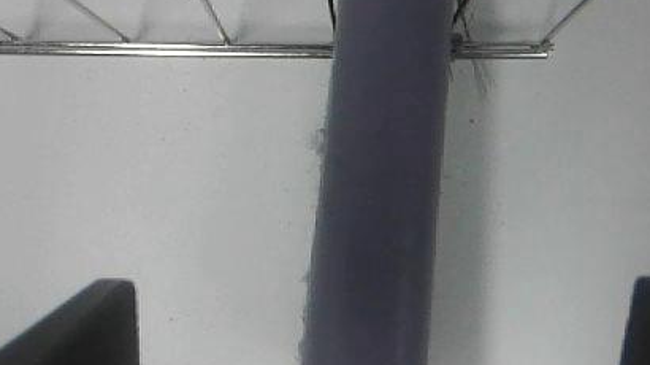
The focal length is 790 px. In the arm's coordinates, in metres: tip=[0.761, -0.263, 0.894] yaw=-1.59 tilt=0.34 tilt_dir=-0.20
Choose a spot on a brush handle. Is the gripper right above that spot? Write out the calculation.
Brush handle: at (381, 172)
Going straight down, the gripper lands at: (360, 262)
Error right in the image ≈ 0.005 m
Error up in the image ≈ 0.020 m
Image right, in the arm's axes = (cos(yaw), sin(yaw)) = (cos(-1.59), sin(-1.59)) = (-0.019, -1.000)
Image up, in the arm's axes = (-sin(yaw), cos(yaw)) = (1.000, -0.019)
Move = error right · image right + error up · image up = 0.005 · (-0.019, -1.000) + 0.020 · (1.000, -0.019) = (0.020, -0.005) m
Target = tip + move = (0.761, -0.263) + (0.020, -0.005) = (0.781, -0.268) m
Distance to move = √(0.020² + (-0.005)²) = 0.021 m
Lined up (within 0.02 m)? 0.021 ≥ 0.02, so no
